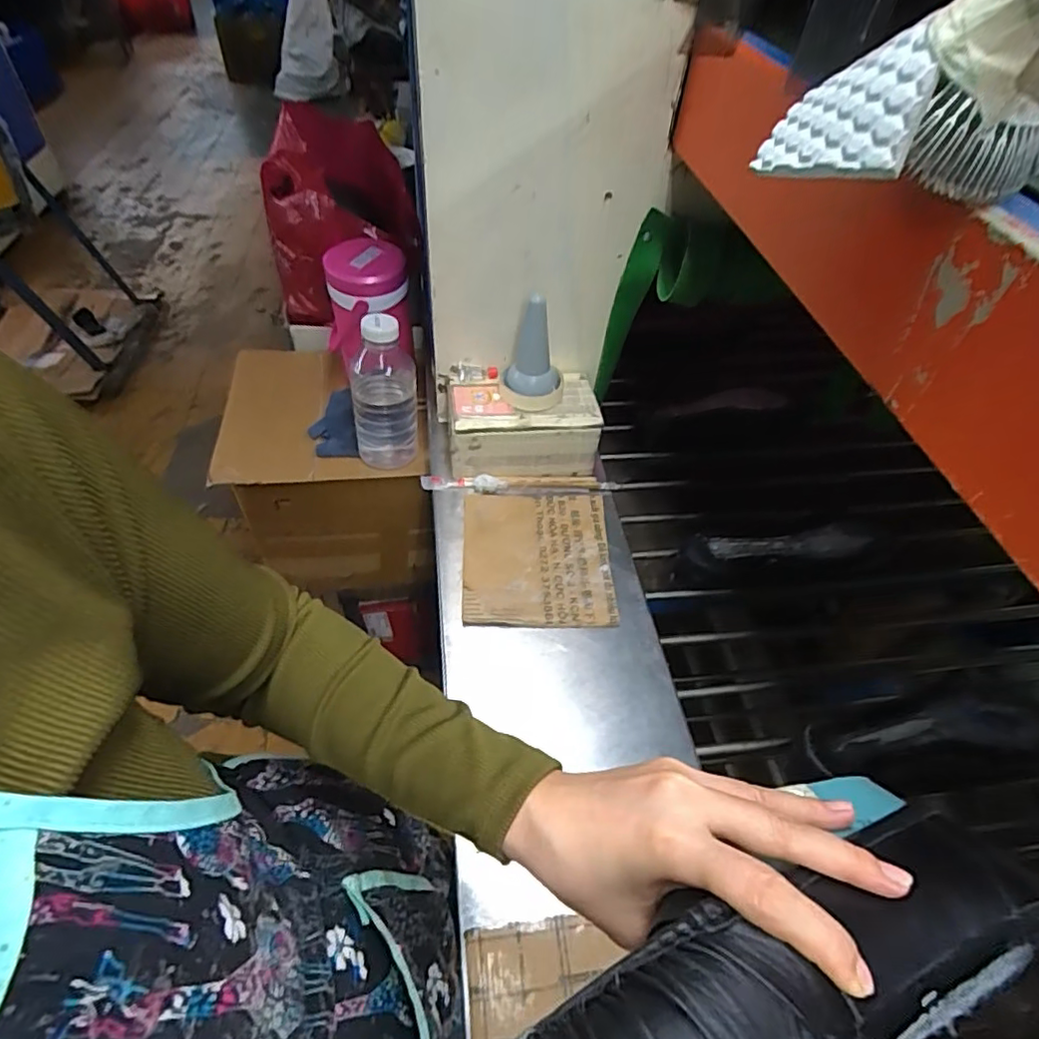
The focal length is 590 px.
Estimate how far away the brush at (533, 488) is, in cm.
78.0
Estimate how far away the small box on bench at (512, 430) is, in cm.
79.5
